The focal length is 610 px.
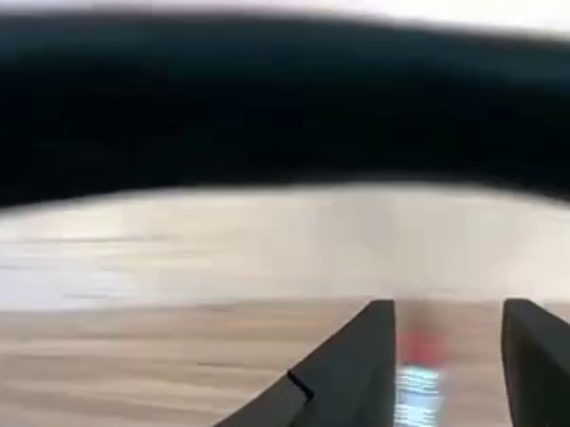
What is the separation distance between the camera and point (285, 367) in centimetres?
12.7

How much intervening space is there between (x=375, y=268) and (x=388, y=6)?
0.164 feet

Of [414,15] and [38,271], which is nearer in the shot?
[414,15]

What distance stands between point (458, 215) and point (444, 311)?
0.065 feet

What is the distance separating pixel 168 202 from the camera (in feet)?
0.413

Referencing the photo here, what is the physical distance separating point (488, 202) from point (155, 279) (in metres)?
0.068

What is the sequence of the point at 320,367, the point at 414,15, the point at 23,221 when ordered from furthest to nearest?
the point at 23,221
the point at 414,15
the point at 320,367

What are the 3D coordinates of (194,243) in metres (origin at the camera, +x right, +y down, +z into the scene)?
(-0.017, 0.006, 0.126)

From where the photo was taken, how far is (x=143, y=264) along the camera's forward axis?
0.423ft

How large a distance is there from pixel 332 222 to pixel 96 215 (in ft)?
0.153

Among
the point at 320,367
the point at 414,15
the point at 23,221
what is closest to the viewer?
the point at 320,367

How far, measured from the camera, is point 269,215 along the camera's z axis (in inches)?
4.83

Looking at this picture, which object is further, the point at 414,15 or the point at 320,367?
the point at 414,15

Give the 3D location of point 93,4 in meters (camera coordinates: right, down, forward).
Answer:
(-0.035, -0.039, 0.122)

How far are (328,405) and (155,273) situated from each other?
69 millimetres

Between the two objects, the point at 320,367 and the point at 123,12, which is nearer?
the point at 320,367

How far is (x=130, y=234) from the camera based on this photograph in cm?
12.8

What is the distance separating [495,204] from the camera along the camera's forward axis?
0.114 metres

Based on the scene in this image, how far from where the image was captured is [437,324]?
120 mm

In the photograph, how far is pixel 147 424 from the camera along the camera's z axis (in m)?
0.135

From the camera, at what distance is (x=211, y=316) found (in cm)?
12.8

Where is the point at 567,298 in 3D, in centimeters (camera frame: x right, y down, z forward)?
(5.6, 1.7, 11.4)
